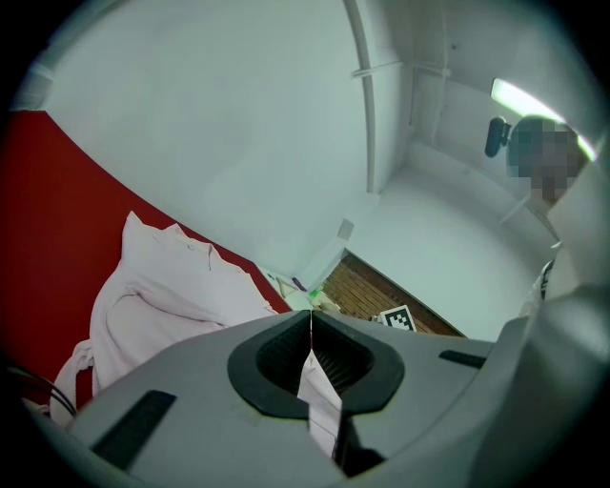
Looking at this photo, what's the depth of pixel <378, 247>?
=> 1.519 m
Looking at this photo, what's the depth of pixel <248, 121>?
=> 0.446 m
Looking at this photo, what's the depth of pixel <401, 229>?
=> 1.516 m
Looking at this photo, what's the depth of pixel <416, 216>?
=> 1.511 m
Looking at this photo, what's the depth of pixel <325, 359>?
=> 0.087 m
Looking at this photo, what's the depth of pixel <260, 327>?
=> 0.078 m
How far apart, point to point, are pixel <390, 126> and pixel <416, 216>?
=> 1.069 m
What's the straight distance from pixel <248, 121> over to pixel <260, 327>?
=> 0.670 m
